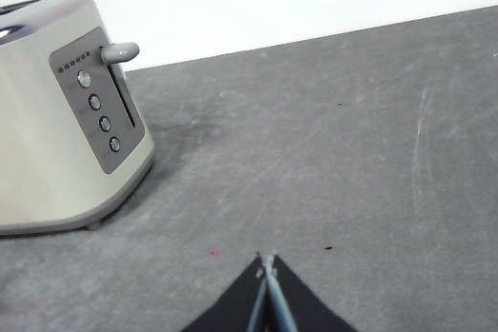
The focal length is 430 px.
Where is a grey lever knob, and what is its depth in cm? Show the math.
Pixel: (119, 52)
Edge pixels: (101, 55), (138, 52)
Size in the image = sqrt((138 - 101)^2 + (55 - 52)^2) = 37 px
Actual size: about 3.1 cm
Depth = focal length * actual size / size in the image = 430 * 3.1 / 37 = 36.0 cm
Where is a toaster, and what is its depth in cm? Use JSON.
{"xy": [55, 145], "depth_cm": 34.3}
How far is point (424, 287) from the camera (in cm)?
26.2
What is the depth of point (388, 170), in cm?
37.0
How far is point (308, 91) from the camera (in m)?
0.56
